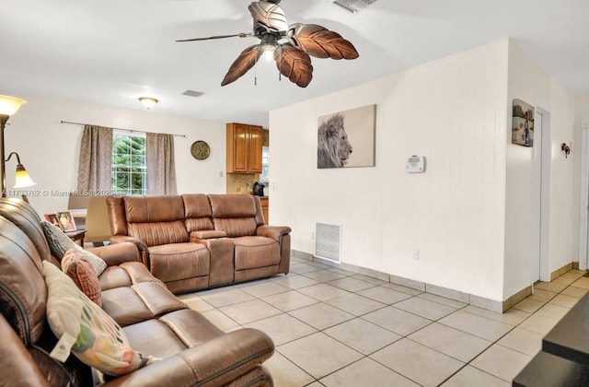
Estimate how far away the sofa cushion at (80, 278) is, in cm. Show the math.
Edges: (61, 260), (102, 304)
Real span ≈ 29.4 cm
Span in the image = √((102 - 61)² + (304 - 260)²) = 60 px
Focal length ≈ 330 px
Distance = focal length · real span / span in the image = 330 · 29.4 / 60 = 161.7 cm
